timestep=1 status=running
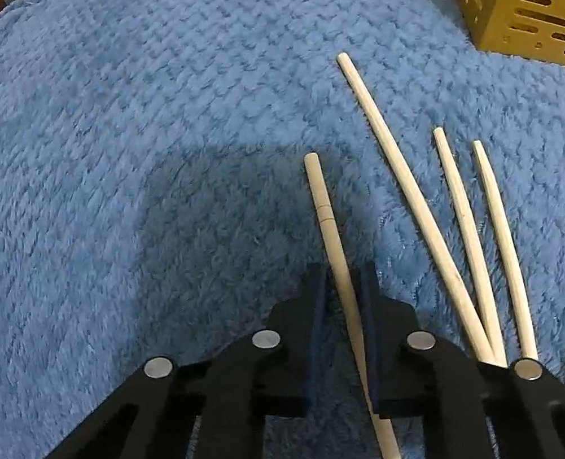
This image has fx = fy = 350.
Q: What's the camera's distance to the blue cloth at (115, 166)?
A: 159 mm
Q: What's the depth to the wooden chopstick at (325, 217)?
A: 131 mm
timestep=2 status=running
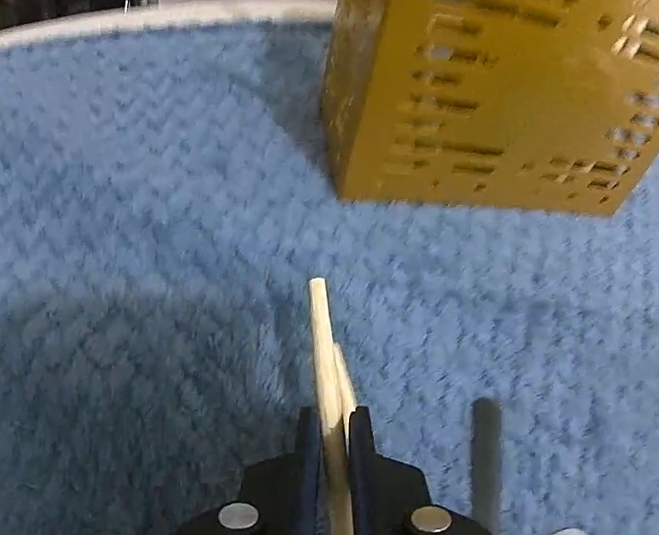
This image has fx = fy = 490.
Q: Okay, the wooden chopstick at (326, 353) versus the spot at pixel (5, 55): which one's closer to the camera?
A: the wooden chopstick at (326, 353)
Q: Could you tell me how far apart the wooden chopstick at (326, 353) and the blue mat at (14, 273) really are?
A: 123 mm
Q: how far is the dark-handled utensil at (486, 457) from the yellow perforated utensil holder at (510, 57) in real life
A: 135 mm
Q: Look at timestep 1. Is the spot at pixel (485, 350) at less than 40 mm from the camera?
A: no
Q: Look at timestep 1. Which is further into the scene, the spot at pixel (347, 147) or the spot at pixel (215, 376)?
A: the spot at pixel (347, 147)
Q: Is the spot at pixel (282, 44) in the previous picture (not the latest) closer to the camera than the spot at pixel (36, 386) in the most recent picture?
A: no
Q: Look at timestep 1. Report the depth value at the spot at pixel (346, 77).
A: 155 mm
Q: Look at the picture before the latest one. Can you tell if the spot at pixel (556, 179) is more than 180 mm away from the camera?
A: no
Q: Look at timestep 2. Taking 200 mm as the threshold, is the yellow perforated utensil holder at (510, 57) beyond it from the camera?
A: no
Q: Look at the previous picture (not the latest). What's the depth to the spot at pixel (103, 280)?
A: 140 mm
